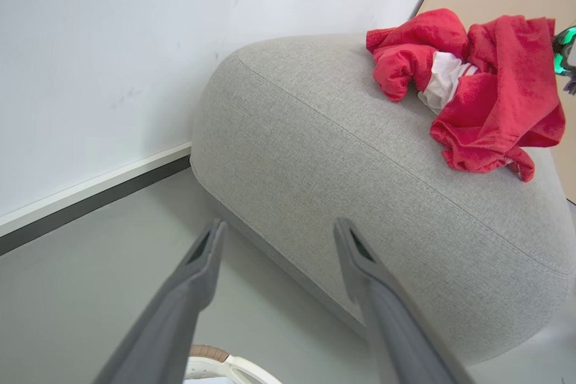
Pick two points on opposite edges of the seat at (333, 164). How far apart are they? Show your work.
Real size ≈ 51.5 cm
Opposite edges: (206, 85), (559, 307)
Size in pixels = sqrt((559 - 206)^2 + (307 - 85)^2) = 417 px
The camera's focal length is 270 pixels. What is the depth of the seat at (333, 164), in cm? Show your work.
Depth = focal length * real size / size in pixels = 270 * 51.5 / 417 = 33.3 cm
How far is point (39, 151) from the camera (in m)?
0.365
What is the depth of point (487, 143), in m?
0.257
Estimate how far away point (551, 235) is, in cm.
27.7
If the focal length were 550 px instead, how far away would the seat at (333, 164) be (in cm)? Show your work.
Depth = focal length * real size / size in pixels = 550 * 51.5 / 417 = 67.9 cm
